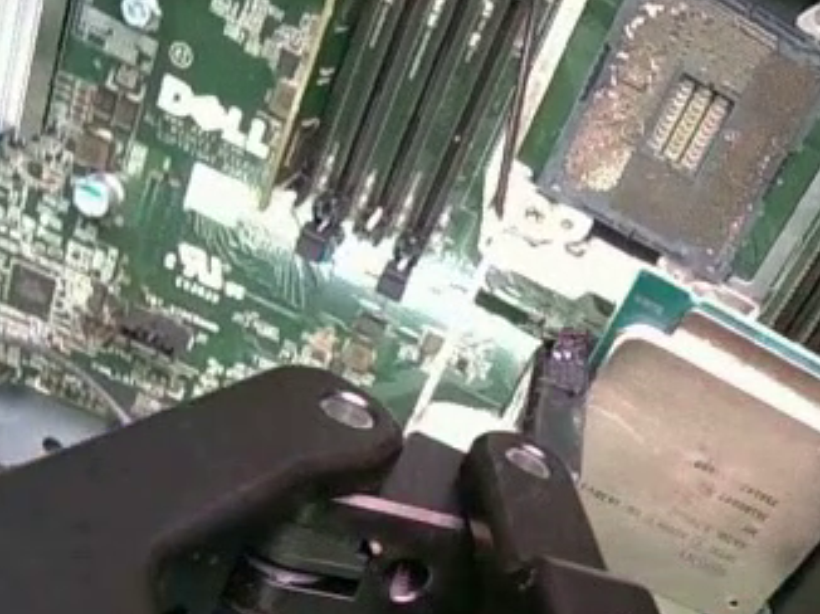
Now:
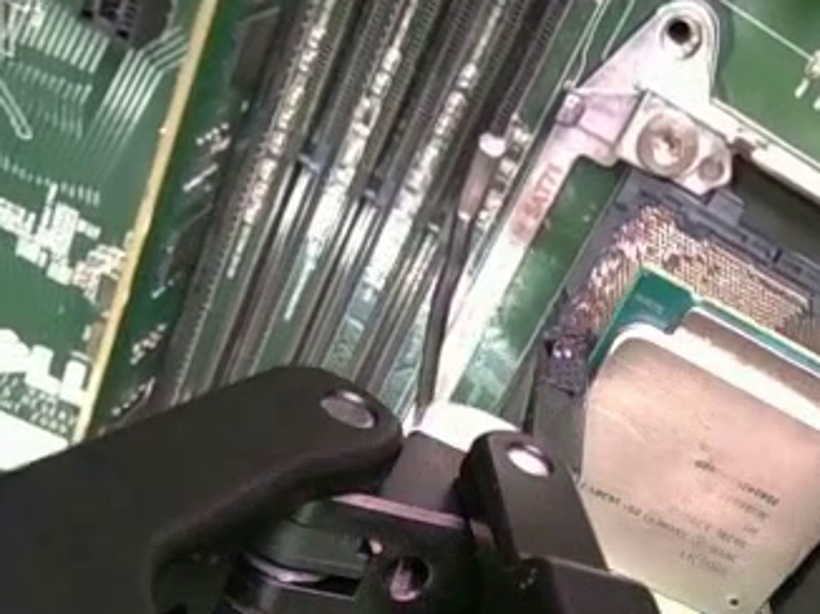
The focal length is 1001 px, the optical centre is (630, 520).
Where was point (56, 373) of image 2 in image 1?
[244, 129]
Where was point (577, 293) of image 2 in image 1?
[615, 44]
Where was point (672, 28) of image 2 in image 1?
out of view
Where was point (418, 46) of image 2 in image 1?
out of view
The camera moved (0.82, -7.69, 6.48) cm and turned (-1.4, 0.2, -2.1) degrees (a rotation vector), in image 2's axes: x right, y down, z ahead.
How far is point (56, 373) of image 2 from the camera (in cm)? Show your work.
Same point in image 1: (244, 129)
Lens distortion: small
With the camera's turn undone = (244, 129) rotated by (1.4, -0.2, 2.1) degrees = (251, 86)
Shift in y = 86 − 373 = -287 px
Pixels from centre = 86 − 520 = -434 px
Depth = (focal length × move down − pixels from centre × move ahead) ÷ shift = (1001 × (-7.69) − (-434) × 6.48) ÷ (-287) = (-7697.69 − (-2812.32)) ÷ (-287) = -4885.37 ÷ (-287) = 17.0 cm
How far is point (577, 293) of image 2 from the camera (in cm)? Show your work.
Same point in image 1: (615, 44)
Lens distortion: small
With the camera's turn undone = (615, 44) rotated by (1.4, -0.2, 2.1) degrees = (629, 13)
Shift in y = 13 − 293 = -280 px
Pixels from centre = 13 − 520 = -507 px
Depth = (focal length × move down − pixels from centre × move ahead) ÷ shift = (1001 × (-7.69) − (-507) × 6.48) ÷ (-280) = (-7697.69 − (-3285.36)) ÷ (-280) = -4412.33 ÷ (-280) = 15.8 cm
